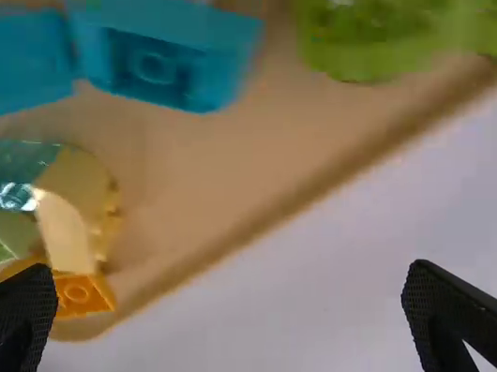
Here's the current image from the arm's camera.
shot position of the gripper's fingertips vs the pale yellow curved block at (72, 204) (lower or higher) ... Lower.
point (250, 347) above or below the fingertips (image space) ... Below.
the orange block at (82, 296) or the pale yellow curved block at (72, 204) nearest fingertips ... The pale yellow curved block.
